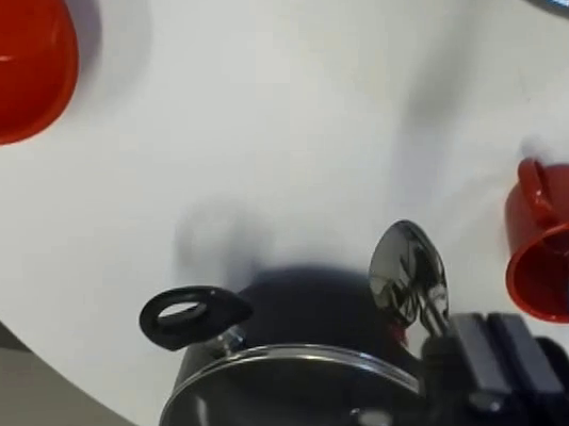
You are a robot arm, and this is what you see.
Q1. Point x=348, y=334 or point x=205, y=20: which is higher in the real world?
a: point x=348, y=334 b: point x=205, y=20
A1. a

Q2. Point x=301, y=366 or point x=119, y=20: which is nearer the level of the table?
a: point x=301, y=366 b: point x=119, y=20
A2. b

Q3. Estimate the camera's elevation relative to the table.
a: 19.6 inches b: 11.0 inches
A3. a

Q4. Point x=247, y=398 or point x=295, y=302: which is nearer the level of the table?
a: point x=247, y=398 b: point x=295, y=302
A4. b

